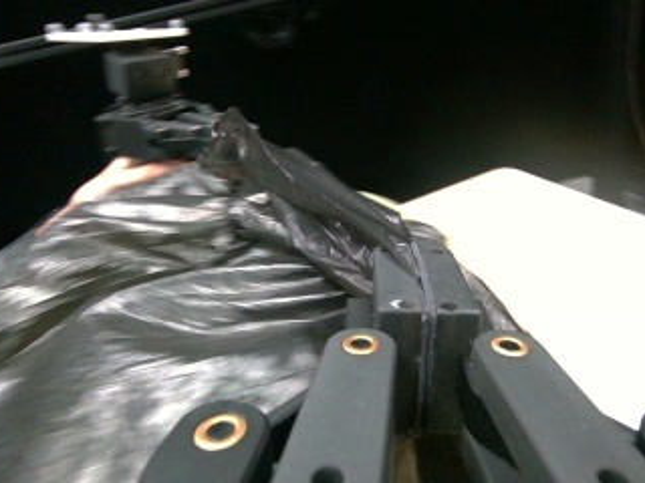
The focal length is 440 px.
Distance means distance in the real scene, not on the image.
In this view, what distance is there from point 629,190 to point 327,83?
3.651ft

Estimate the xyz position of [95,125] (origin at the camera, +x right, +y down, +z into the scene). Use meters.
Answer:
(-0.537, -0.277, 1.096)

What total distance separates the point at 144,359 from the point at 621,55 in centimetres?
156.2

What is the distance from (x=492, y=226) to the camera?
55.2 cm

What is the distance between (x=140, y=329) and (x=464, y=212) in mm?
517

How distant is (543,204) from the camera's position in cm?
57.0

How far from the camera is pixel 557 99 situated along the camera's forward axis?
134.5cm

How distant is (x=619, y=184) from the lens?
1.400 meters

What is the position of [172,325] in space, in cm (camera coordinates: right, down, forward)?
(-5.4, 3.1, 16.6)

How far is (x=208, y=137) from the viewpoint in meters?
0.306

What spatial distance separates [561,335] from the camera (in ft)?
1.193

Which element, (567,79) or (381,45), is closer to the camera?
(381,45)

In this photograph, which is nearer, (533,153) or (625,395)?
(625,395)

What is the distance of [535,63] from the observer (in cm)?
127.6

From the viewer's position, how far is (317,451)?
51 millimetres

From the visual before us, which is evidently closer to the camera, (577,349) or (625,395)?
(625,395)

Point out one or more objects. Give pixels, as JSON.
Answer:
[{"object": "bag", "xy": [142, 292]}]

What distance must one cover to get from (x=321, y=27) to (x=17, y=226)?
2.972 ft
